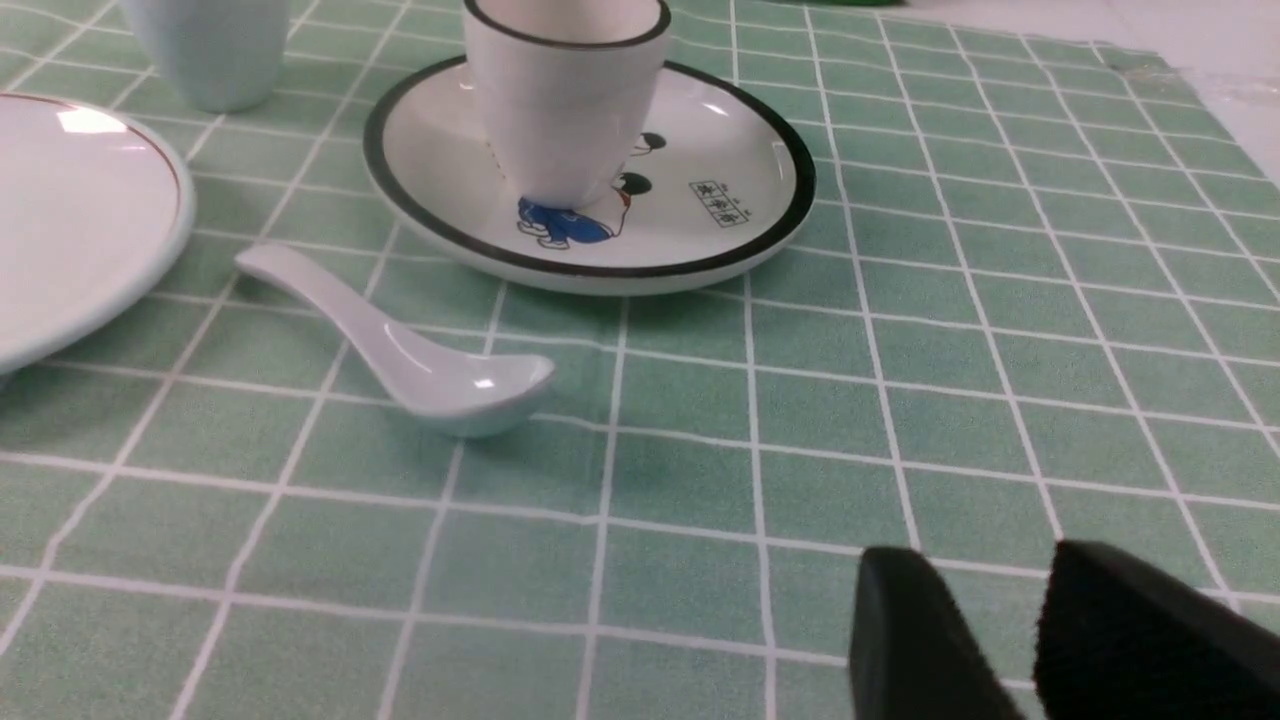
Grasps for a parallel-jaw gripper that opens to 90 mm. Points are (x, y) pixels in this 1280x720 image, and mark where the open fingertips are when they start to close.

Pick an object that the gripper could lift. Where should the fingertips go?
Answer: [[322, 389], [421, 322]]

